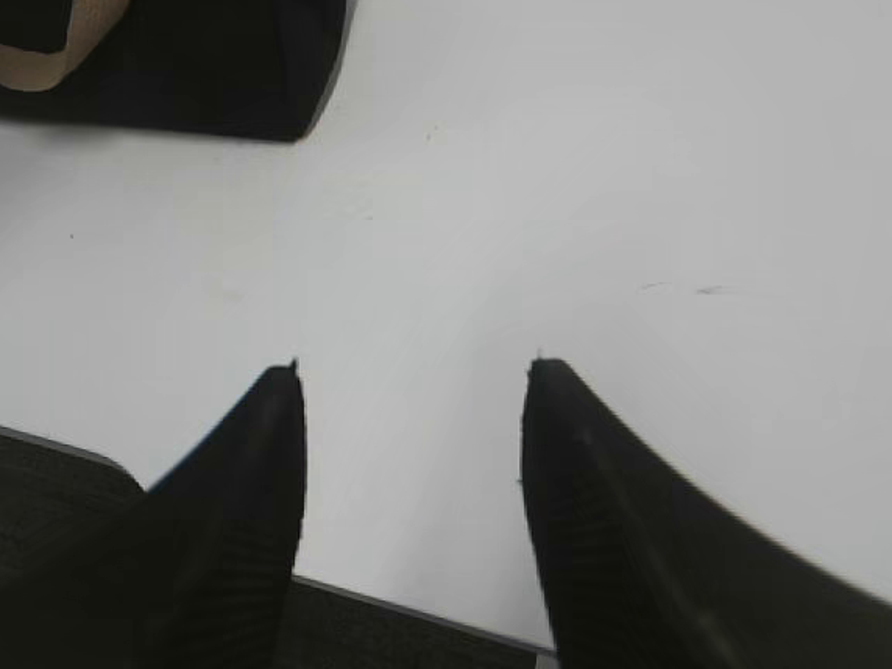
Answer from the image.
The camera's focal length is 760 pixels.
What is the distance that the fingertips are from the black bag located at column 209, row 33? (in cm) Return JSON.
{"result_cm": 30.4}
